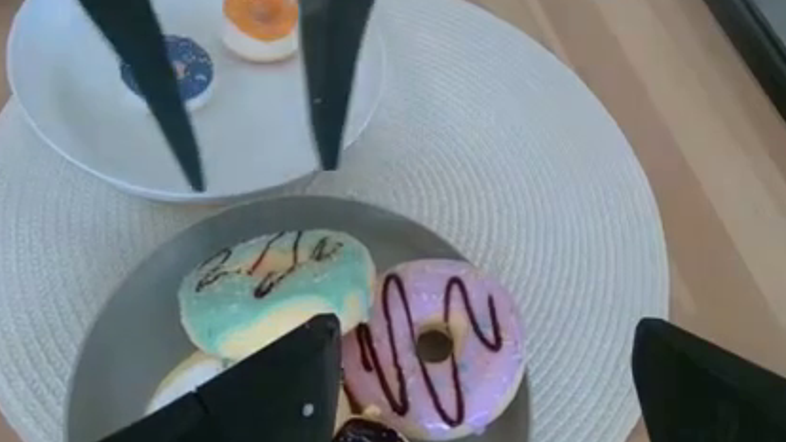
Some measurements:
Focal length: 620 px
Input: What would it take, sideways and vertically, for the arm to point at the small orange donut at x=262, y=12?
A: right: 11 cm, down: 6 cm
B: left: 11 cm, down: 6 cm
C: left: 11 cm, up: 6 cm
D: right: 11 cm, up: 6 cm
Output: C
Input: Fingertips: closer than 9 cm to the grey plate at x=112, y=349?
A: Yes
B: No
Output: B
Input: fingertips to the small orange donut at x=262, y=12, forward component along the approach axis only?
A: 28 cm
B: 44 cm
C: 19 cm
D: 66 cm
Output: A
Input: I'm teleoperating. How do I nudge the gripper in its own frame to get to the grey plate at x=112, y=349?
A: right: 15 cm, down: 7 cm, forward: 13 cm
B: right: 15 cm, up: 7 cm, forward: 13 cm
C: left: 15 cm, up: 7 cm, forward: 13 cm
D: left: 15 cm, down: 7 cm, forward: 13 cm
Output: D
